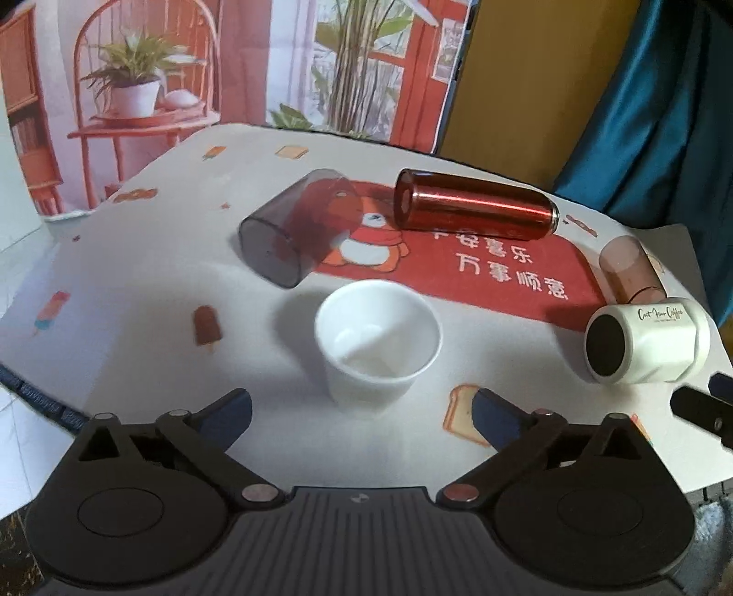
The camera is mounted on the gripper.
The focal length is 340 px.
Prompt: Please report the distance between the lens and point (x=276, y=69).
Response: 56.9 cm.

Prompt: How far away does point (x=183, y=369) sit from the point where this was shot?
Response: 21.2 cm.

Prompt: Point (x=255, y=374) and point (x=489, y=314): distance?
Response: 20.3 cm.

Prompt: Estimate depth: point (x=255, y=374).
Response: 22.0 cm.

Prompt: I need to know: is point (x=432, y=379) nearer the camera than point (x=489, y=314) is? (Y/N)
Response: Y.

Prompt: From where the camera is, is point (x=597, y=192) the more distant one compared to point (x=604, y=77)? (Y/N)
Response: Y.

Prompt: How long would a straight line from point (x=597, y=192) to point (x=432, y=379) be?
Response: 54.5 cm.

